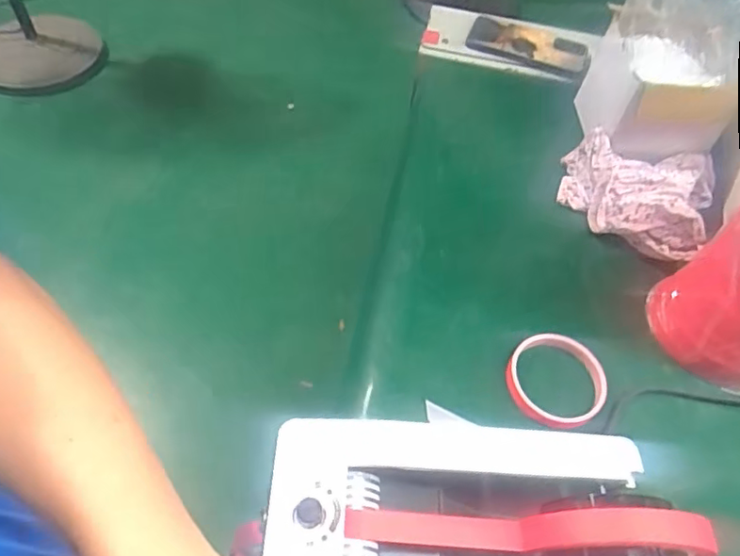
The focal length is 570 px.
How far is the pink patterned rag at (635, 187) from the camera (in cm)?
62.4
